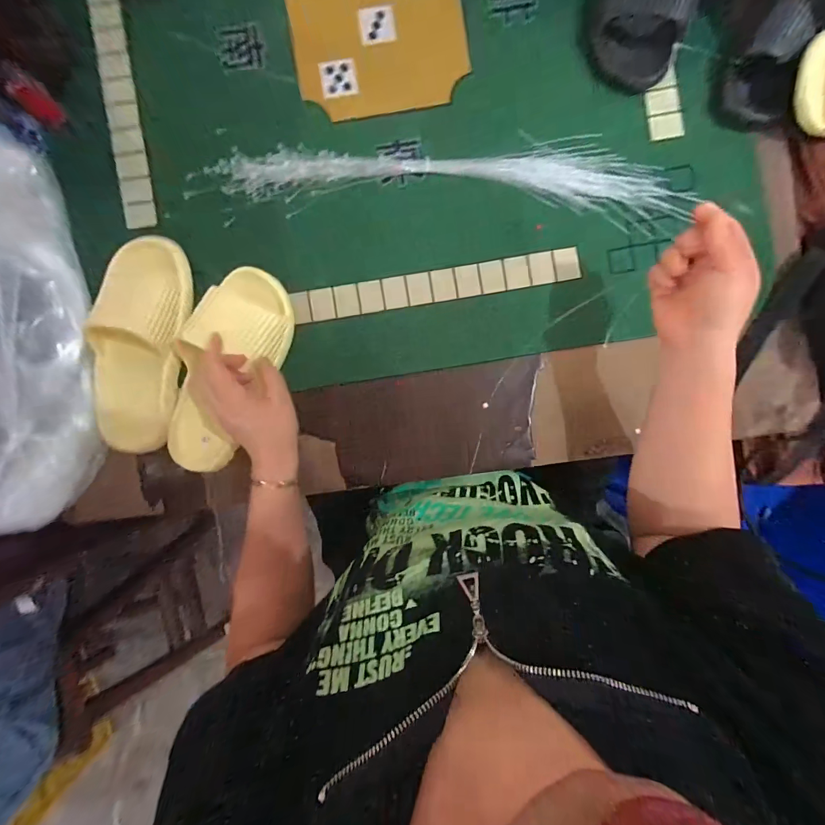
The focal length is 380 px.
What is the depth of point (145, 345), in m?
0.42
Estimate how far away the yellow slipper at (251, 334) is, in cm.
45.6
